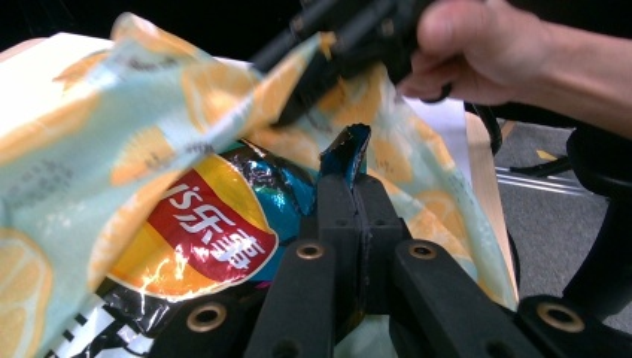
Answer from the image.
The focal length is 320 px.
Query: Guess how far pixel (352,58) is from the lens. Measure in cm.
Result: 15.1 centimeters
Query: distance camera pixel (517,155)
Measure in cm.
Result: 119.6 centimeters
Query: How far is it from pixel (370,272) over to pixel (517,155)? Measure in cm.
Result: 134.1 centimeters
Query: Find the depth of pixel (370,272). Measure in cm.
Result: 8.1 centimeters
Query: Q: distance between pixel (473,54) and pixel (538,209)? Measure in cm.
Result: 109.7 centimeters
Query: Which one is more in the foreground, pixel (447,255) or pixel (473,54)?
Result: Pixel (447,255)
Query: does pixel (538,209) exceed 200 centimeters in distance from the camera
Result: No
